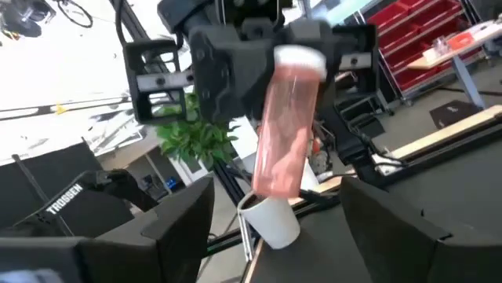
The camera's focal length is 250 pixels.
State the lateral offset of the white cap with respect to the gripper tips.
right by 0.007 m
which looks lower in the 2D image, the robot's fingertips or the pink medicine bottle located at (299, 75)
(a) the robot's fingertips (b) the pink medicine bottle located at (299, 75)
a
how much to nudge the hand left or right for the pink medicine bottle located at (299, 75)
right by 0.010 m
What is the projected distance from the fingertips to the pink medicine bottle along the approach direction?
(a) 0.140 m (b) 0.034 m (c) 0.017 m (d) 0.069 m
c
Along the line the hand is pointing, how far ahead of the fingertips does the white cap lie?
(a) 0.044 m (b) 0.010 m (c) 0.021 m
c
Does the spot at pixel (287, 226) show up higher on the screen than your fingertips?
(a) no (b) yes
a
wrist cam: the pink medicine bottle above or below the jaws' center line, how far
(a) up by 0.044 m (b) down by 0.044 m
a
